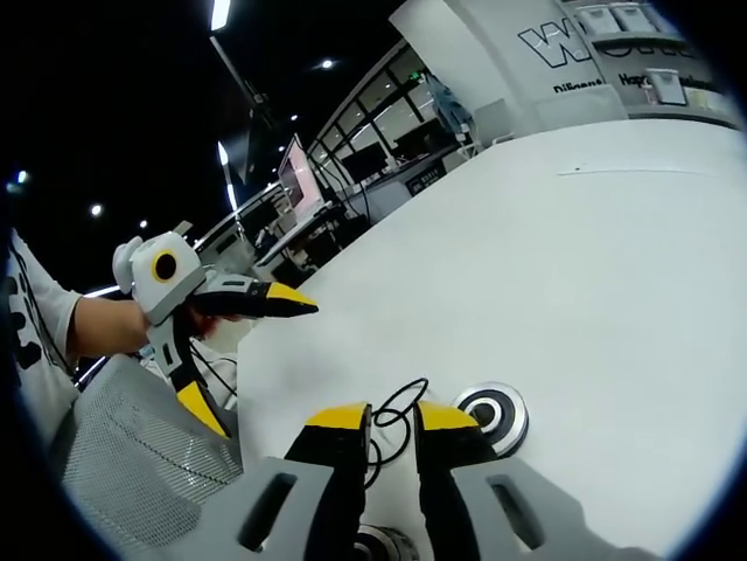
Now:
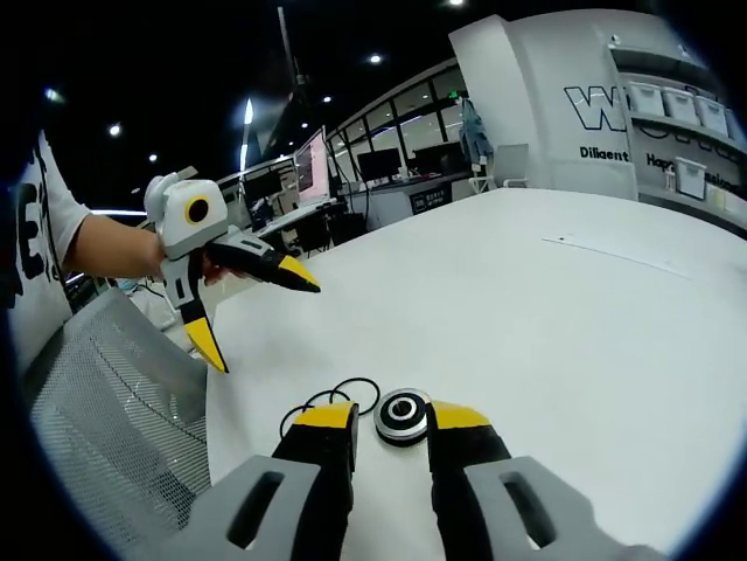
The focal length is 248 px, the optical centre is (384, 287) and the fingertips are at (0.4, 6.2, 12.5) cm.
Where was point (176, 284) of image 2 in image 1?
[164, 350]
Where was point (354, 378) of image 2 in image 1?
[403, 387]
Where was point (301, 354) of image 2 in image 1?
[319, 376]
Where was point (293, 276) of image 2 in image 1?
[285, 302]
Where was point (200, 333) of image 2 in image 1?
[192, 399]
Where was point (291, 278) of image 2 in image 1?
[284, 305]
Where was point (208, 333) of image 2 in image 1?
[200, 398]
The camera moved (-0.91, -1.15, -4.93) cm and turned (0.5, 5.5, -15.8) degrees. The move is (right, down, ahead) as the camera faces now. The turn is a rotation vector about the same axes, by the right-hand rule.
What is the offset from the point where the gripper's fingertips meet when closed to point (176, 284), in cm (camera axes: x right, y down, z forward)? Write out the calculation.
Same point in image 1: (164, 350)
Lens distortion: too large to triangulate
Depth by eye ≈ 16.3 cm
Right of the camera ≈ -18.5 cm
Down from the camera ≈ -0.2 cm
From the fingertips = (right, down, depth) − fingertips = (-18.5, -0.2, 16.3) − (0.4, 6.2, 12.5) = (-18.9, -6.4, 3.8) cm
Between the fingers? no
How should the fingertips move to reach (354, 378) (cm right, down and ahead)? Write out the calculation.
Same point in image 1: (403, 387)
Lens distortion: small
With the camera's turn undone = (403, 387) rotated by (-0.5, -5.5, 15.8) degrees = (351, 388)
Disparity in y = 388 − 378 = 10 px
Pixels from centre = 388 − 287 = 101 px
Depth = (focal length × move down − pixels from centre × move ahead) ÷ disparity = (248 × (-1.15) − 101 × (-4.93)) ÷ 10 = (-285.2 − (-497.93)) ÷ 10 = 212.73 ÷ 10 = 21.3 cm
Right of the camera ≈ -2.8 cm
Down from the camera ≈ 8.2 cm
From the fingertips = (right, down, depth) − fingertips = (-2.8, 8.2, 21.3) − (0.4, 6.2, 12.5) = (-3.2, 2.0, 8.8) cm
Between the fingers? no
